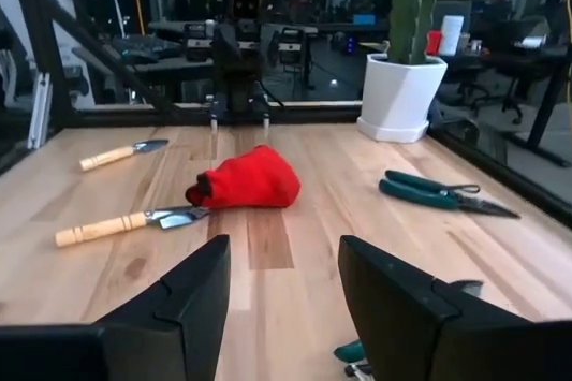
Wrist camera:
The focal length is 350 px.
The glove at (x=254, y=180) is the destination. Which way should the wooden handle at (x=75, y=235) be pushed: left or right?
right
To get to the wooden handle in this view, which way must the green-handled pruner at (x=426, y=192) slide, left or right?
left
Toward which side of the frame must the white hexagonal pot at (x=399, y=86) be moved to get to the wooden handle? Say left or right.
left
